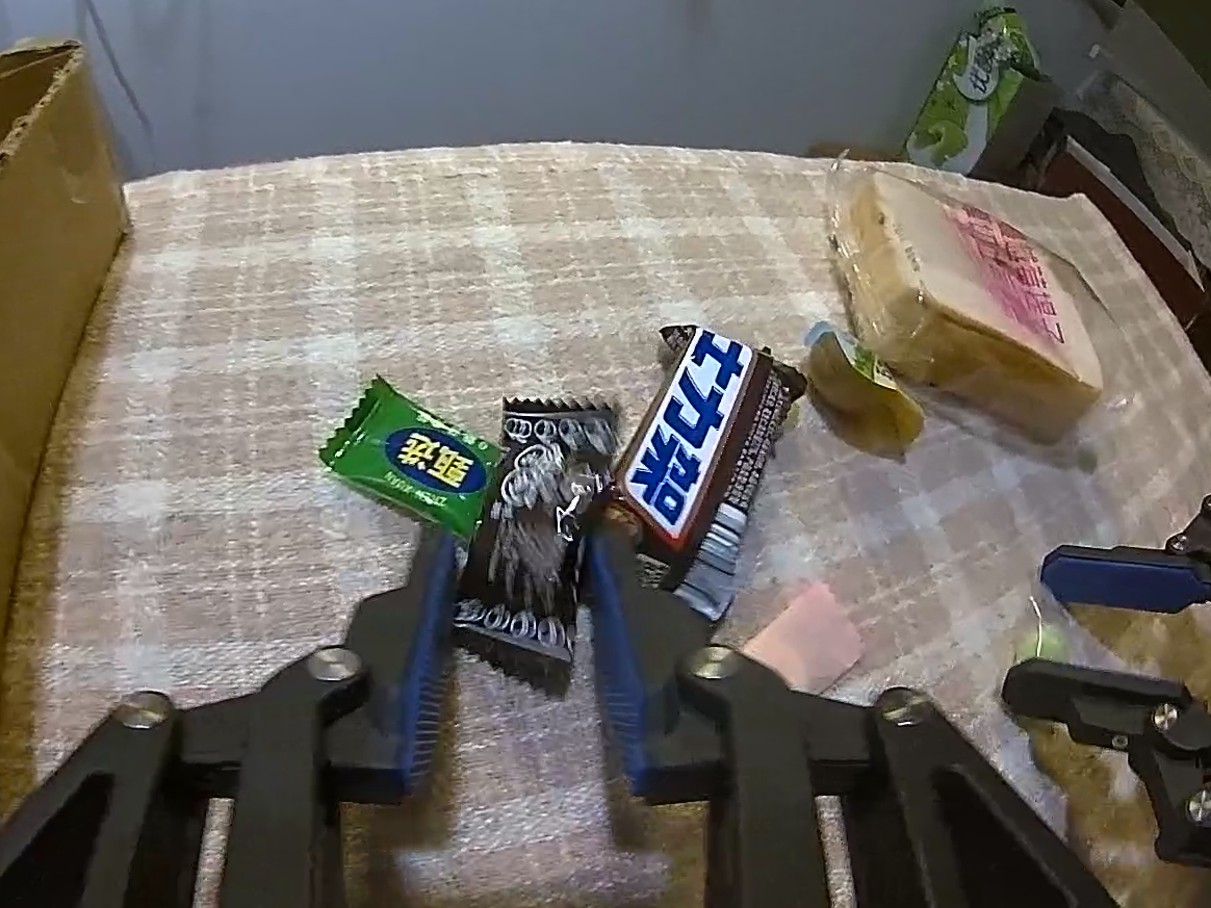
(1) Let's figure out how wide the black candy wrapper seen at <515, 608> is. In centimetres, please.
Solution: 2.0
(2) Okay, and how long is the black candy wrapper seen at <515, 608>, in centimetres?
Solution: 5.8
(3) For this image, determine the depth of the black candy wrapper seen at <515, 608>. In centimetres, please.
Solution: 11.4
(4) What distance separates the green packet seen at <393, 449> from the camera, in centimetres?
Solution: 13.7
